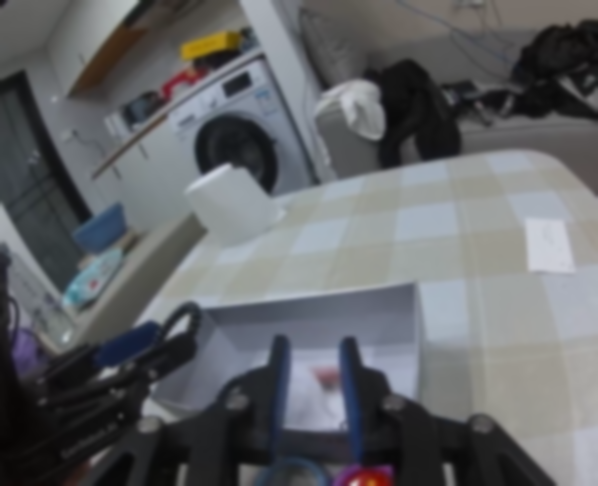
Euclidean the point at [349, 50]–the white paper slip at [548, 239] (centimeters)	118.9
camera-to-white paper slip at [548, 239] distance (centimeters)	21.4
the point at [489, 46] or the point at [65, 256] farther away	point at [65, 256]
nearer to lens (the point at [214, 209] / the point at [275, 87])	point at [214, 209]
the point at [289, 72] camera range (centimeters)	107.4
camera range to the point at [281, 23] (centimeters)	94.4
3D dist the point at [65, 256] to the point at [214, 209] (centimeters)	207.6
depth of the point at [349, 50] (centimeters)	106.1
